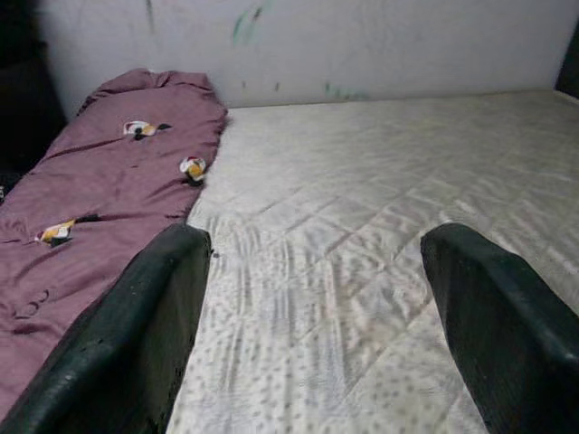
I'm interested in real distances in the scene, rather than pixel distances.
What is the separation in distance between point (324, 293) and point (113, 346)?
1.797 feet

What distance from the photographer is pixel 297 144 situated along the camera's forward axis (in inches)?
41.95

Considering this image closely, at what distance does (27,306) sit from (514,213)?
34.34 inches

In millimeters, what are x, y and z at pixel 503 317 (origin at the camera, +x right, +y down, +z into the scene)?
(40, 19, 68)

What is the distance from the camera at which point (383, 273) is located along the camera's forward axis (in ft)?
2.024

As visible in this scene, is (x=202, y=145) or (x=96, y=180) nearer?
(x=96, y=180)

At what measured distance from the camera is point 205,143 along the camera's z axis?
103.2cm

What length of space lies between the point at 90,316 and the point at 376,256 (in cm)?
62.1

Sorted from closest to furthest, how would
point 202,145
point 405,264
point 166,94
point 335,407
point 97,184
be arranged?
1. point 335,407
2. point 405,264
3. point 97,184
4. point 202,145
5. point 166,94

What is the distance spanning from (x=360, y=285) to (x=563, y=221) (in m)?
0.443

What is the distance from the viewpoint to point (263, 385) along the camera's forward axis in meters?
0.465

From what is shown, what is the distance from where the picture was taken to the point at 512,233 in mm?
687

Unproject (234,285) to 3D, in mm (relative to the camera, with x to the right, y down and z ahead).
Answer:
(-92, 119, 611)

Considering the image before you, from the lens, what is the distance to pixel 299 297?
58.2 cm

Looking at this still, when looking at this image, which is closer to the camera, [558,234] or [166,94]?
[558,234]

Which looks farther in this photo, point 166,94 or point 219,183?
point 166,94

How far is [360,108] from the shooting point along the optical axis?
129.3 centimetres

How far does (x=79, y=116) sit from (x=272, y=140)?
2.045ft

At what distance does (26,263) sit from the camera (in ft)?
2.127

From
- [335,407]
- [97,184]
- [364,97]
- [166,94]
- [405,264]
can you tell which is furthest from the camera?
[364,97]

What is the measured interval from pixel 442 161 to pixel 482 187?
14.0cm

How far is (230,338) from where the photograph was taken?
1.723ft

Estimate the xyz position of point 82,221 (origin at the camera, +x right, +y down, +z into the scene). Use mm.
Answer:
(-419, 17, 741)
